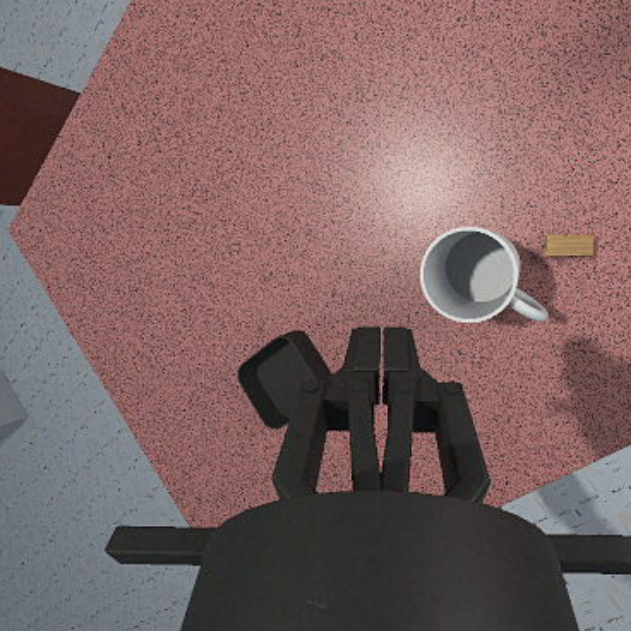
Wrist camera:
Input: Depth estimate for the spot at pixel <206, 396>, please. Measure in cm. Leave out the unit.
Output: 63.4
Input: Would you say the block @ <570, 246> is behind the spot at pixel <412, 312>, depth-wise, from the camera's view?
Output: No
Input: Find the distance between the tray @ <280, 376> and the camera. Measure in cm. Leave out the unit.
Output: 54.8
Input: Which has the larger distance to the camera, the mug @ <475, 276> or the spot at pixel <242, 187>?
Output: spot at pixel <242, 187>
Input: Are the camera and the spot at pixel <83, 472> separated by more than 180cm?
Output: Yes
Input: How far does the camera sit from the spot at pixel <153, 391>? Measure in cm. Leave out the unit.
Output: 69.6
